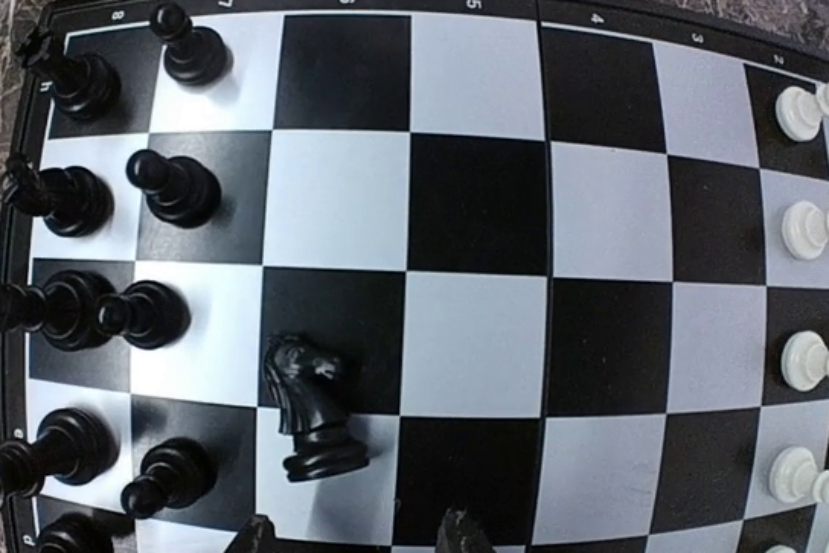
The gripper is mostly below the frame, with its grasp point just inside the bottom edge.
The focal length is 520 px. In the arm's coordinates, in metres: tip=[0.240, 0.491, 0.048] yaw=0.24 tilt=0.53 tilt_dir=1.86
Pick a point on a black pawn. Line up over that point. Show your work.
Black pawn: pixel (182, 192)
Where the gripper would land: (360, 510)
Error right in the picture ≈ -0.038 m
Error up in the picture ≈ 0.071 m
Picture right, in the arm's axes = (cos(yaw), sin(yaw)) = (cos(0.24), sin(0.24)) = (0.971, 0.238)
Picture up, in the arm's axes = (-sin(yaw), cos(yaw)) = (-0.238, 0.971)
Move = error right × picture right + error up × picture up = -0.038 × (0.971, 0.238) + 0.071 × (-0.238, 0.971) = (-0.054, 0.060) m
New position = tip + move = (0.240, 0.491) + (-0.054, 0.060) = (0.186, 0.551) m
Length of the move = √((-0.054)² + 0.060²) = 0.081 m
Lined up to begin with (within 0.02 m)? 0.081 ≥ 0.02, so no
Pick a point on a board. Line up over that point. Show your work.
Board: pixel (508, 192)
Where the gripper would land: (360, 510)
Error right in the picture ≈ 0.033 m
Error up in the picture ≈ 0.071 m
Picture right, in the arm's axes = (cos(yaw), sin(yaw)) = (cos(0.24), sin(0.24)) = (0.971, 0.238)
Picture up, in the arm's axes = (-sin(yaw), cos(yaw)) = (-0.238, 0.971)
Move = error right × picture right + error up × picture up = 0.033 × (0.971, 0.238) + 0.071 × (-0.238, 0.971) = (0.015, 0.077) m
New position = tip + move = (0.240, 0.491) + (0.015, 0.077) = (0.255, 0.568) m
Length of the move = √(0.015² + 0.077²) = 0.078 m
Lined up to begin with (within 0.02 m)? 0.078 ≥ 0.02, so no
